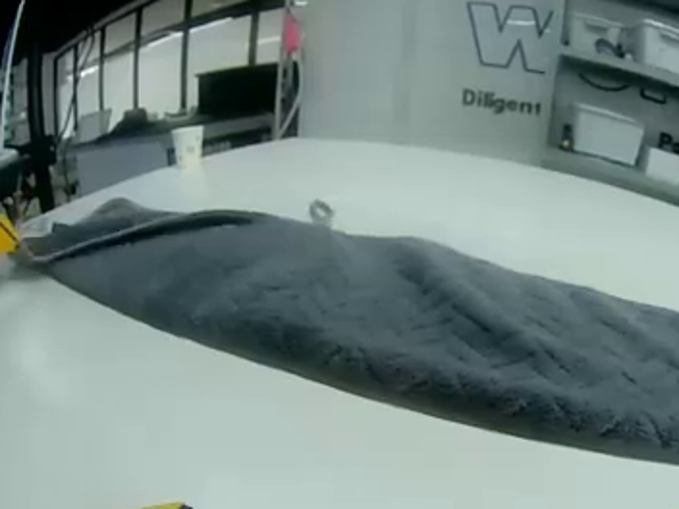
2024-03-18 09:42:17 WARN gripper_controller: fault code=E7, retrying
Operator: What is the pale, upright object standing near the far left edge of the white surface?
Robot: A cup
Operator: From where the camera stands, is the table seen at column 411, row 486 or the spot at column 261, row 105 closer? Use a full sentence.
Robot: Checking the table seen at column 411, row 486 against the spot at column 261, row 105, the one with less depth is the table seen at column 411, row 486.
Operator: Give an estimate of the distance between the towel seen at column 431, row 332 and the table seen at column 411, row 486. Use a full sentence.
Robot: In the real scene, the towel seen at column 431, row 332 and the table seen at column 411, row 486 are separated by 4.0 inches, point to point.
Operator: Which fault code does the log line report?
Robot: E7
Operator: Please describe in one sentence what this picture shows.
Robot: A dark grey textured cloth with a small loop on its edge lies on a white surface, with a cup, windows, and shelves holding white containers in the background.
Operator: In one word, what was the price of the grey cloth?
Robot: Unknown; the photo does not show it.
